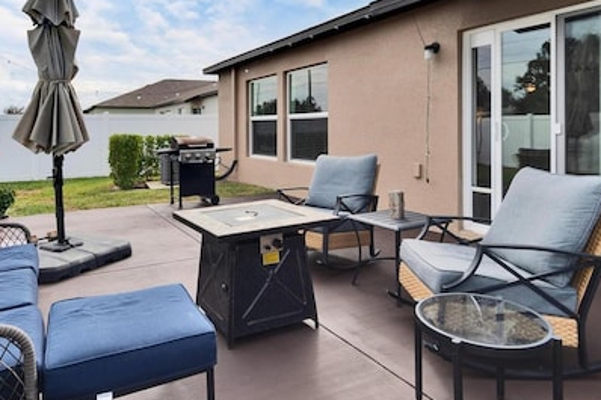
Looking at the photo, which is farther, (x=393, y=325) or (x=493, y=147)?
(x=493, y=147)

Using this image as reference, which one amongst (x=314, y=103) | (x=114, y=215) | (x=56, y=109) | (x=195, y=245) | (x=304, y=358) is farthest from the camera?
(x=314, y=103)

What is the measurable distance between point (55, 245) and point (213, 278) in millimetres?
2384

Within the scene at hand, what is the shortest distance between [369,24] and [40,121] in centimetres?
486

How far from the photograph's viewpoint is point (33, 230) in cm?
563

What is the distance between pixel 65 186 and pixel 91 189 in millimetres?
1003

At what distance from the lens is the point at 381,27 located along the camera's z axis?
6442 millimetres

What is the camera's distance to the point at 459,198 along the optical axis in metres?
5.56

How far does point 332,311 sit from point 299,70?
6.26 meters

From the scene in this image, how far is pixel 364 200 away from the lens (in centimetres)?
474

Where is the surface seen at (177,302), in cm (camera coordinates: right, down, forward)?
(-62, 51, 217)

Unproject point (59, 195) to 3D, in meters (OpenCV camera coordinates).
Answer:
(-2.55, -0.05, 4.38)

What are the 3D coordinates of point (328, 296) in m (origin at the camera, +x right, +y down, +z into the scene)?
(0.21, 0.77, 3.68)

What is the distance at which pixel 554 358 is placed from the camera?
1.89 m

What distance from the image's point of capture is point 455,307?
2.26 m

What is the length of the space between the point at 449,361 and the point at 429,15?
453cm

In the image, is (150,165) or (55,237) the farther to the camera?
(150,165)

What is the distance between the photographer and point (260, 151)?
10.2 m

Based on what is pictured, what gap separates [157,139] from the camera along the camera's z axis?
37.0ft

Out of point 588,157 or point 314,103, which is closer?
point 588,157

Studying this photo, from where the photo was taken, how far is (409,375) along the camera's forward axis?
254 centimetres

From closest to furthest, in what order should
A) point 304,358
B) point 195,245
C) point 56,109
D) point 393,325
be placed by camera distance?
point 304,358 → point 393,325 → point 56,109 → point 195,245

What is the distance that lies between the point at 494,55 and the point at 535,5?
64 cm
